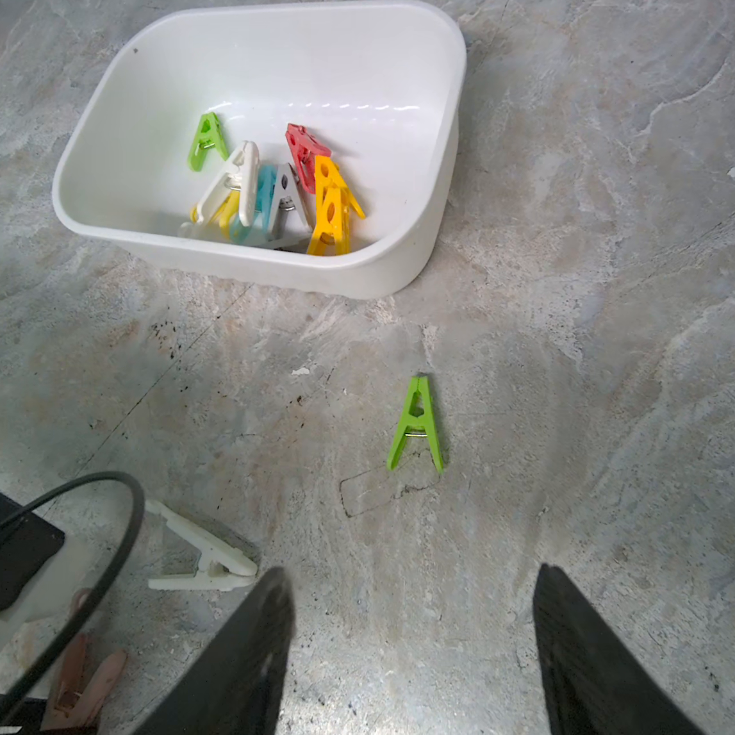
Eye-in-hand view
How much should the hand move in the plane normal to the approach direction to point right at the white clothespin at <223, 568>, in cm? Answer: The sideways and vertical offset from the gripper's axis to the white clothespin at <223, 568> is 9.9 cm left and 11.7 cm down.
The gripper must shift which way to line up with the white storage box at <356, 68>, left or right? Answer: Should be left.
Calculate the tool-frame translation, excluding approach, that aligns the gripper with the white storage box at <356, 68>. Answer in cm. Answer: It's 3.6 cm left and 11.4 cm up in the gripper's frame.
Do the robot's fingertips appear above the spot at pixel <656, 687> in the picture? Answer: Yes.
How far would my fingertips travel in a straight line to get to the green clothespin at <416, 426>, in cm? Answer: About 13.6 cm straight-line.
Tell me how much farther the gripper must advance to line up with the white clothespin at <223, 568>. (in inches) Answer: Close to 3.8 in.
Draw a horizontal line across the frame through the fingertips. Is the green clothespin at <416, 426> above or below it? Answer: The green clothespin at <416, 426> appears above the fingertips in the frame.
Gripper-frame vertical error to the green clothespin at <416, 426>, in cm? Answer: For the arm to point straight at the green clothespin at <416, 426>, its up/down shift in the gripper's own frame is 5.1 cm down.
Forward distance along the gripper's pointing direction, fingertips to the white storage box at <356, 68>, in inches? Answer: Roughly 11.3 in ahead of the tips.
